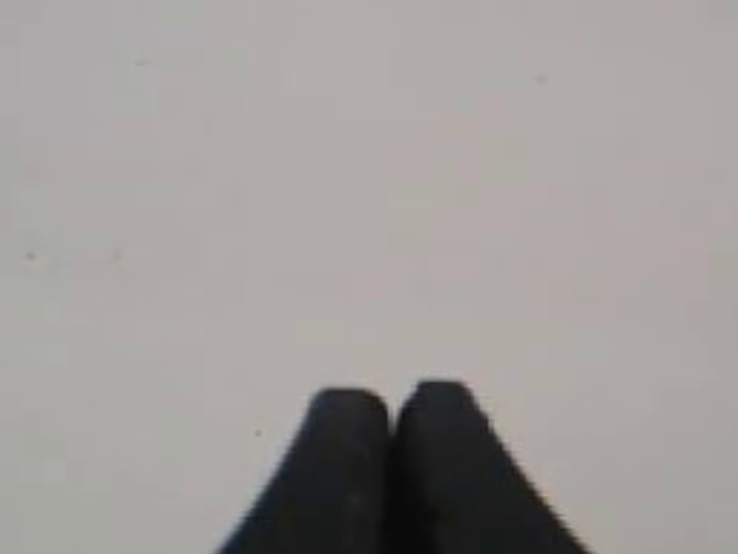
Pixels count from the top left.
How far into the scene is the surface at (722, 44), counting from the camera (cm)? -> 61.5
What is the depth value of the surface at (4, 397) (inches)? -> 15.7
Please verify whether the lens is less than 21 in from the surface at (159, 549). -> Yes
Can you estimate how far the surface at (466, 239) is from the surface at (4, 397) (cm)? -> 16.2
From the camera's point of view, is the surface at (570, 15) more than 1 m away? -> No
